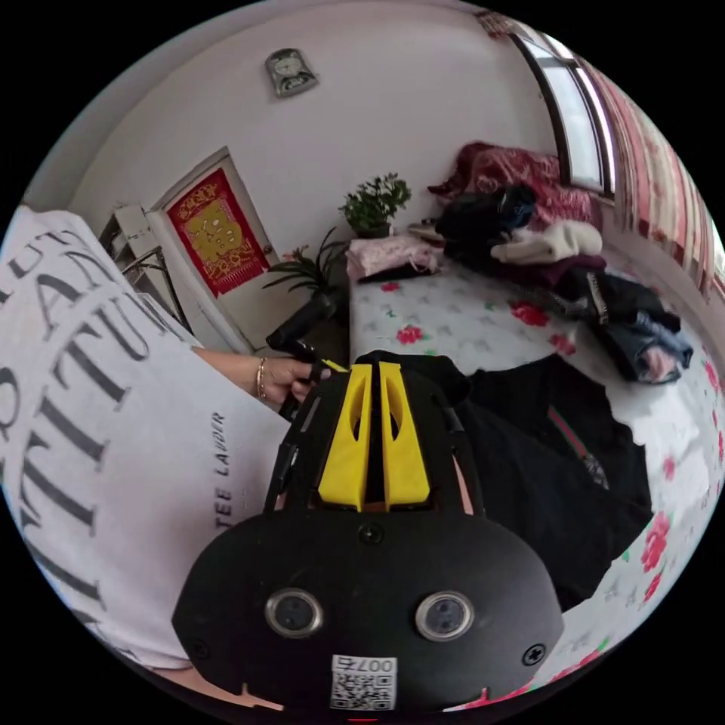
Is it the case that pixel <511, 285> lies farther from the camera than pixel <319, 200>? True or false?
False
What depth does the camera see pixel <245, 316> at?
Approx. 168.8 cm
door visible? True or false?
True
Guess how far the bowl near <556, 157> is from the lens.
This image doesn't seem to have a bowl in it.
